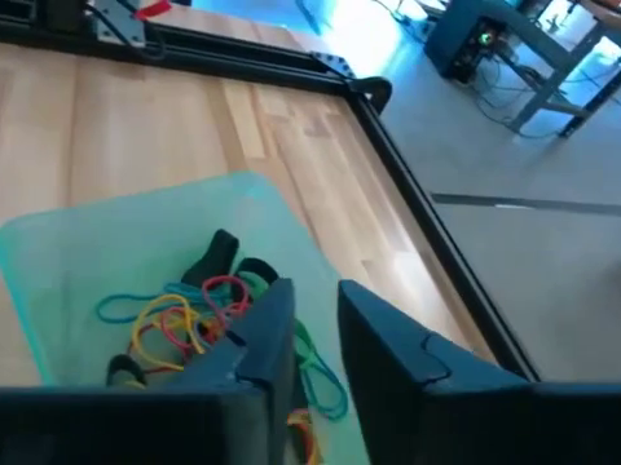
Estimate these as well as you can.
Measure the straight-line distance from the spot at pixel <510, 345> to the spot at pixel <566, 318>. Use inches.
around 71.6 in
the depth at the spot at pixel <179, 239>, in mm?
around 324 mm
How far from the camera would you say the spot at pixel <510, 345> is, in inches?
around 15.1 in
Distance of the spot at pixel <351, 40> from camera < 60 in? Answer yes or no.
no
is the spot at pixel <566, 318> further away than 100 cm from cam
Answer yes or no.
yes
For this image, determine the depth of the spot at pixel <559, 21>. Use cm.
around 305.8 cm
